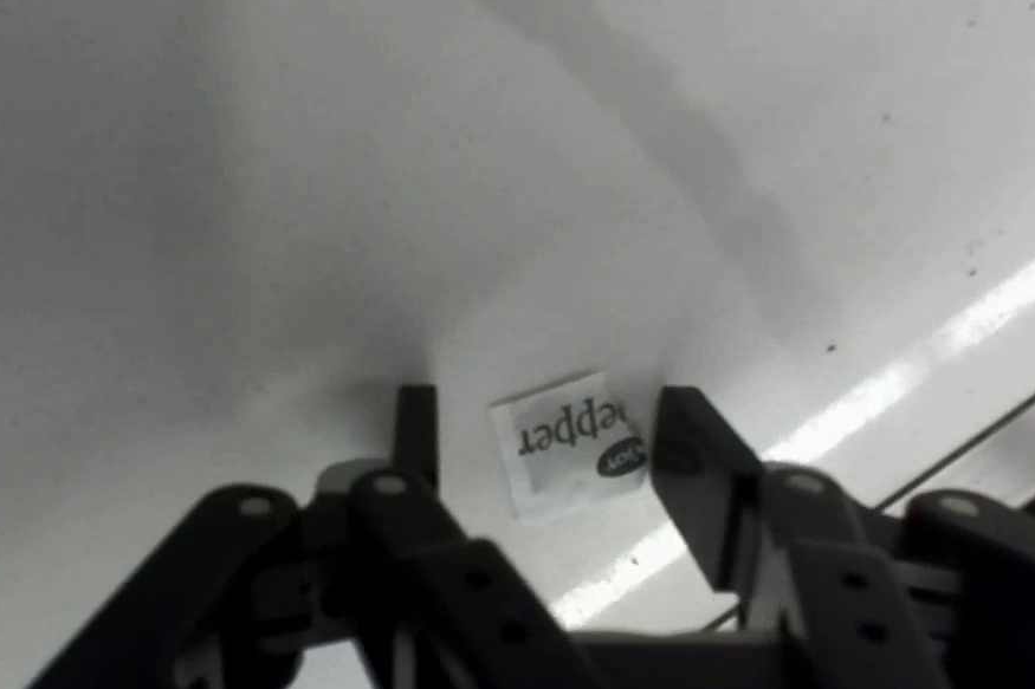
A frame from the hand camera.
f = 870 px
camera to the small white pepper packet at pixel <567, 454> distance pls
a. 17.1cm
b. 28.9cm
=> a. 17.1cm
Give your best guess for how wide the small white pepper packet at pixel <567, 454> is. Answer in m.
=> 0.030m
